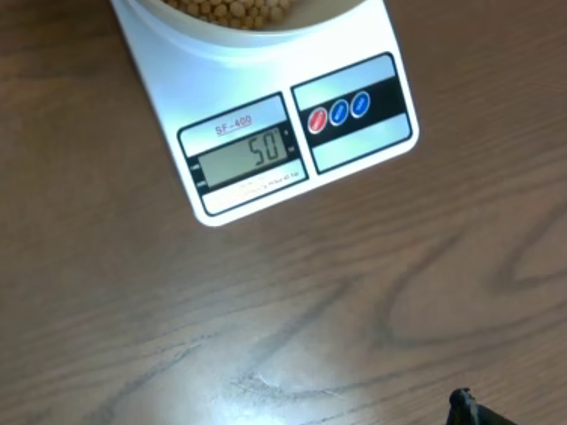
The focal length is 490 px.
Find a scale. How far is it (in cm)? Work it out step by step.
Position in the image: (285, 113)
Endpoints: (155, 109), (388, 18)
Span in pixels = √((388 − 155)² + (109 − 18)²) = 250 px
Real span ≈ 15.0 cm
Distance = focal length × real span / span in pixels = 490 × 15.0 / 250 = 29.4 cm
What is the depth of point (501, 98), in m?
0.326
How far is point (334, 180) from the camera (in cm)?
31.7
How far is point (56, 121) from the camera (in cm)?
29.4
